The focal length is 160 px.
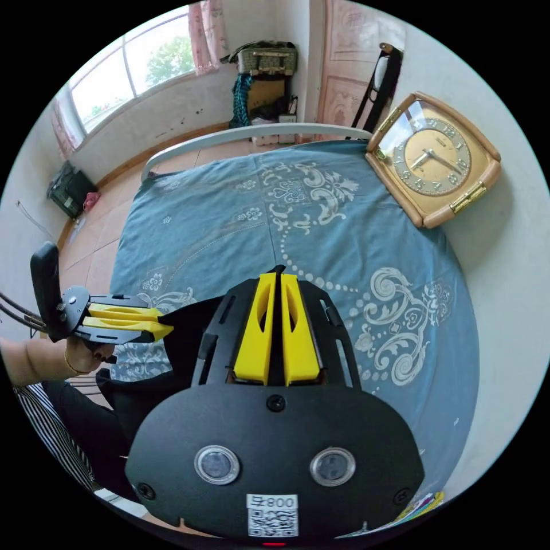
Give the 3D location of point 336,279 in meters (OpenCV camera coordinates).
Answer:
(0.130, 0.001, 0.331)

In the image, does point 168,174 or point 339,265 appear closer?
point 339,265

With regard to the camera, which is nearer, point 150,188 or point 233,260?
point 233,260

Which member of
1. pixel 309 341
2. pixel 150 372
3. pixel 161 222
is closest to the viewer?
pixel 309 341

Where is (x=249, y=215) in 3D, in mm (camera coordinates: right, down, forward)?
(-69, -162, 392)

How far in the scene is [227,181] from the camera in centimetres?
44.2

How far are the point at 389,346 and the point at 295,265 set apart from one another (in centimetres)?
27.4

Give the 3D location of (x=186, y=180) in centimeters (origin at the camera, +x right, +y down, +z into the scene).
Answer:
(-31.7, -34.5, 45.3)

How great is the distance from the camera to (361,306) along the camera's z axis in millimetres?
310

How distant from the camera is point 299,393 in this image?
47 millimetres

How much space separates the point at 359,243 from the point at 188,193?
527 millimetres

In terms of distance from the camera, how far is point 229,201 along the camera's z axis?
16.17 inches

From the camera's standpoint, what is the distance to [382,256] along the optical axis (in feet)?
1.142

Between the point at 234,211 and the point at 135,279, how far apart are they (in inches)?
12.90

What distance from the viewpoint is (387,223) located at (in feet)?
1.257

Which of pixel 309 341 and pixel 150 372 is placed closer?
pixel 309 341

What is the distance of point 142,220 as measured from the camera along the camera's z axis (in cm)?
39.8

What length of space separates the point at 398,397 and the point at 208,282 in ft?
1.653

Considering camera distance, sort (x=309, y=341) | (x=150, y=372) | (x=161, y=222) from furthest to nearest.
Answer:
(x=161, y=222) → (x=150, y=372) → (x=309, y=341)

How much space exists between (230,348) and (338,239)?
36.7cm

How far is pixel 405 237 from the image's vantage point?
367mm

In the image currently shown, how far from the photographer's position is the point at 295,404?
0.044m

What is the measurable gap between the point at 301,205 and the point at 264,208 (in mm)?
100
